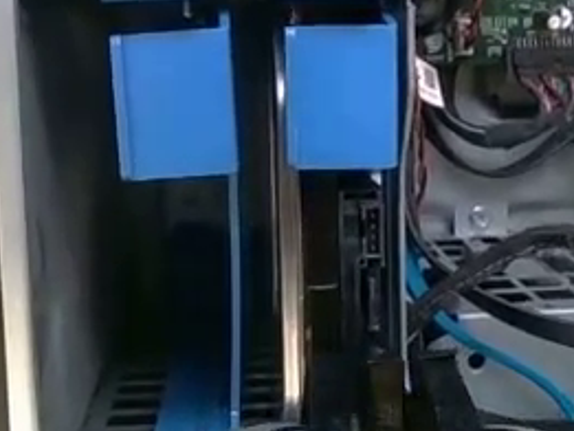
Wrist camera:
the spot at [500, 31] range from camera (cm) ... 28.9
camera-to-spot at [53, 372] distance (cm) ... 17.6
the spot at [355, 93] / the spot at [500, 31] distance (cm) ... 15.2
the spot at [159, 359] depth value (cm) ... 26.6
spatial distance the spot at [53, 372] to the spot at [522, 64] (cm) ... 18.7
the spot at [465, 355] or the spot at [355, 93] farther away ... spot at [465, 355]
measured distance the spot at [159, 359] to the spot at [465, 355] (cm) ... 9.3
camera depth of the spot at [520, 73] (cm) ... 29.0
